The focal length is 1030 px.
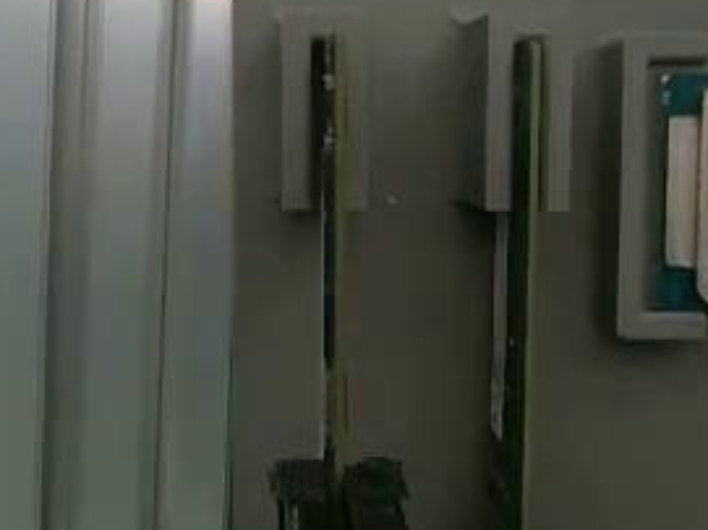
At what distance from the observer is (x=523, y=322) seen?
18.8 cm

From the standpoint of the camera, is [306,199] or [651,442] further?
[651,442]

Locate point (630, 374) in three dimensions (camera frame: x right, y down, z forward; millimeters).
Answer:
(55, 22, 213)

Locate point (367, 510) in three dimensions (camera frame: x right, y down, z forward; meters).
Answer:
(0.001, 0.031, 0.135)

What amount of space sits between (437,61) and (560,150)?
0.033 meters

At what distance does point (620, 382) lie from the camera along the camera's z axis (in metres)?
0.213

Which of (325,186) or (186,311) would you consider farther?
(186,311)

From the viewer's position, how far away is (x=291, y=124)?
7.12 inches

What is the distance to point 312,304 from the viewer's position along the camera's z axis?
0.673 feet

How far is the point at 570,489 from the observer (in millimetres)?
215

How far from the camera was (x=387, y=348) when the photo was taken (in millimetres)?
208

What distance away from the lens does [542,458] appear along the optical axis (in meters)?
0.214

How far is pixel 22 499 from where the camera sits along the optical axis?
0.707 feet

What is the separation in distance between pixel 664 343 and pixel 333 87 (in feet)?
0.286

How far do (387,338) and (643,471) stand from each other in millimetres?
59

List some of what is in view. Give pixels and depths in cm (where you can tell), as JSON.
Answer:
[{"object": "grey holder", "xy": [421, 330], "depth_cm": 20.8}, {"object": "ram", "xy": [330, 231]}]

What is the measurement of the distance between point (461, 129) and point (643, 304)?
0.048m
